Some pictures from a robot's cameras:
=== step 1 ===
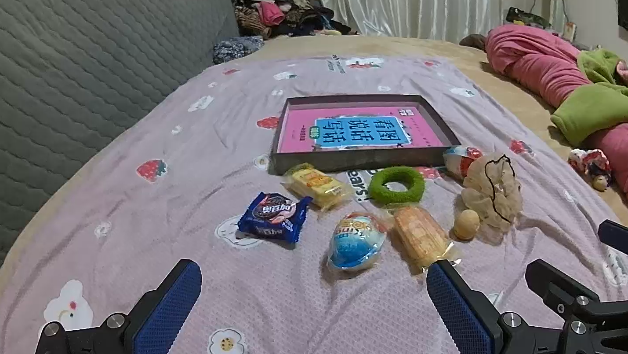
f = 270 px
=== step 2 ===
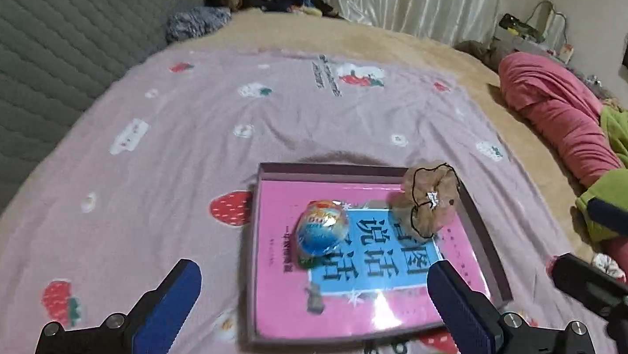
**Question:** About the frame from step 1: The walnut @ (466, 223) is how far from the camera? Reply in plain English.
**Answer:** The image puts the walnut @ (466, 223) at a depth of 0.265 m.

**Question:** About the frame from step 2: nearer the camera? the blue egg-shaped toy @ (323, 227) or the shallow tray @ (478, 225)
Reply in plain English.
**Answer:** Comparing the blue egg-shaped toy @ (323, 227) with the shallow tray @ (478, 225), the nearer to the camera is the blue egg-shaped toy.

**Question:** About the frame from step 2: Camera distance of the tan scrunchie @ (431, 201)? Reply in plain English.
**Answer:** From the lens, the tan scrunchie @ (431, 201) is about 0.334 m away.

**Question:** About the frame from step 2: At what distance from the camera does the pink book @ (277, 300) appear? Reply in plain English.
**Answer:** The z-distance from the camera to the pink book @ (277, 300) is 0.259 m.

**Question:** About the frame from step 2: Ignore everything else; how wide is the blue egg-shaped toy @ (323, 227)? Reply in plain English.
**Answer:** Edge to edge, the blue egg-shaped toy @ (323, 227) spans 0.059 m.

